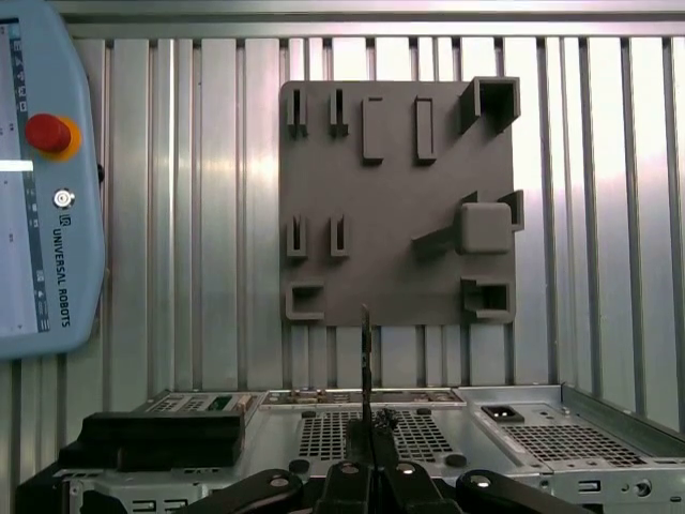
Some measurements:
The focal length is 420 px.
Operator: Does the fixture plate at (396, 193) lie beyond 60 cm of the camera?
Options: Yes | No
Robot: No
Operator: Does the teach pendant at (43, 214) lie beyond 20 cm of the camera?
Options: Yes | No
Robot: Yes
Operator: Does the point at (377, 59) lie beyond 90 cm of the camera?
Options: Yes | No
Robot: No
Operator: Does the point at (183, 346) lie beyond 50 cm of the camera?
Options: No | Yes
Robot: No
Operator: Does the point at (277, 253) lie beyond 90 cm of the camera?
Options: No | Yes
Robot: No
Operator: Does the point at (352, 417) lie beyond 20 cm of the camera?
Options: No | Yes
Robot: Yes
